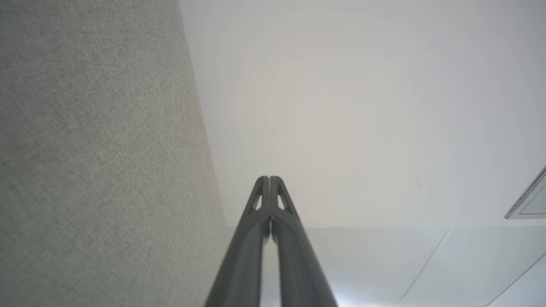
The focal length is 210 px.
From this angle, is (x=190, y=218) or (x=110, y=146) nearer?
(x=110, y=146)

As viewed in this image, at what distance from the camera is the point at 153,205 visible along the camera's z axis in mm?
219

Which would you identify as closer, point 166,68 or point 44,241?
point 44,241

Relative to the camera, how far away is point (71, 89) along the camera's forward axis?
0.13m

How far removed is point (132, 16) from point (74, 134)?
12.9cm

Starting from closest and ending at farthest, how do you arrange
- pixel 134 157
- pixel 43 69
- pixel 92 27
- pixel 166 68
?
pixel 43 69
pixel 92 27
pixel 134 157
pixel 166 68

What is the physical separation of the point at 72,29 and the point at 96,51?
21mm

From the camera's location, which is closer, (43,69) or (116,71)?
(43,69)

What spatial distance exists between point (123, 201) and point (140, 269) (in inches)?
2.95

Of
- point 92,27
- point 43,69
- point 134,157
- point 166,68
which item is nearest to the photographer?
point 43,69

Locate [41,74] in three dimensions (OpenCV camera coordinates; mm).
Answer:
(-135, -42, 114)

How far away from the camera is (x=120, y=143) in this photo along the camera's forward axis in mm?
175

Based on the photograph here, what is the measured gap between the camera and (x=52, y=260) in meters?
0.12

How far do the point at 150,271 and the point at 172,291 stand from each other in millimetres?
66

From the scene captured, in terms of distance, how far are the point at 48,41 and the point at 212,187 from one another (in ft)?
1.11

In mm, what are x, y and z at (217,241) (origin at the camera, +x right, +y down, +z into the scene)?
(-118, 202, 443)

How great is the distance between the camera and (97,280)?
15.1 centimetres

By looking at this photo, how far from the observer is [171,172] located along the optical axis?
25.6cm

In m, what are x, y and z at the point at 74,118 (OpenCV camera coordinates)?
(-0.133, -0.019, 0.135)

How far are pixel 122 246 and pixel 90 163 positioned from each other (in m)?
0.08

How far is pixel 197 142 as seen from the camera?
34.5 cm

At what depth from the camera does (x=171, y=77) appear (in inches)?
10.39

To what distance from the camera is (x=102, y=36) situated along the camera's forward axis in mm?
158
